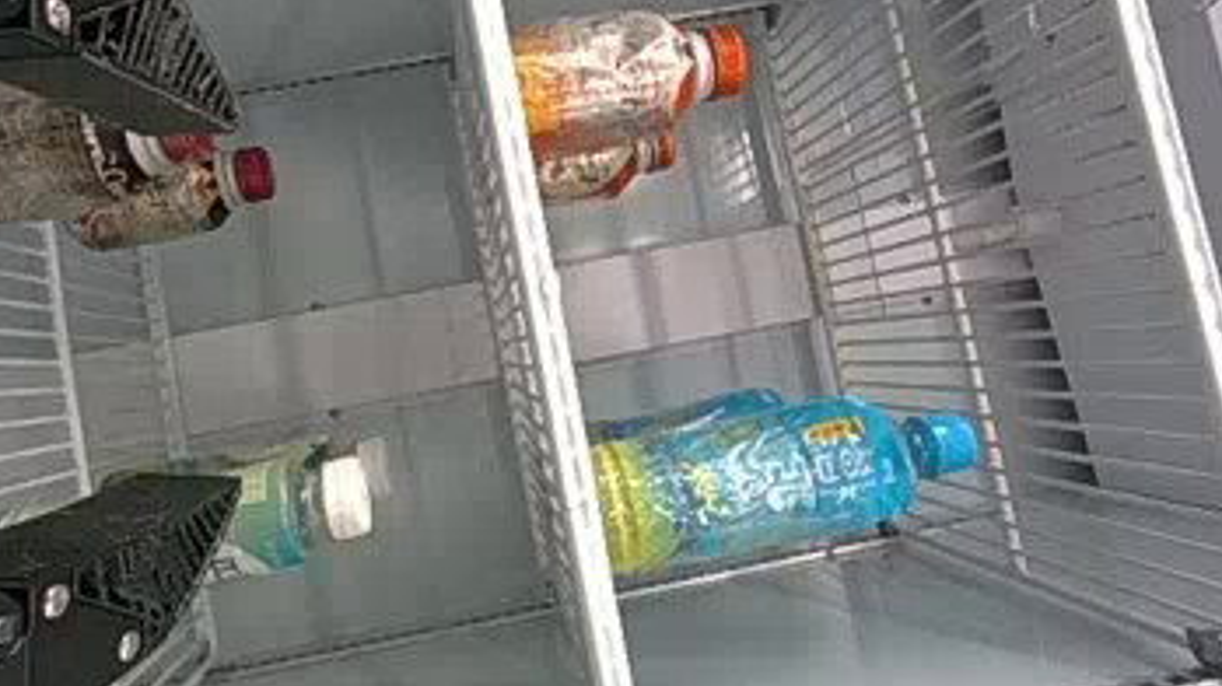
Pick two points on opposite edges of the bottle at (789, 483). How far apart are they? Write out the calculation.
Physical size ≈ 6.3 cm
Endpoints: (775, 409), (801, 540)
Apparent size = √((801 - 775)² + (540 - 409)²) = 134 px
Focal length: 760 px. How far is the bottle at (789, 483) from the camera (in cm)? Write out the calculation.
Depth = focal length · physical size / apparent size = 760 · 6.3 / 134 = 35.7 cm
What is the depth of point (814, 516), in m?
0.360
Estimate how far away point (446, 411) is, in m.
0.649
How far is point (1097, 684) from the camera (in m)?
0.360
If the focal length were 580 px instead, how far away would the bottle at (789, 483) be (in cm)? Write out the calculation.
Depth = focal length · physical size / apparent size = 580 · 6.3 / 134 = 27.3 cm
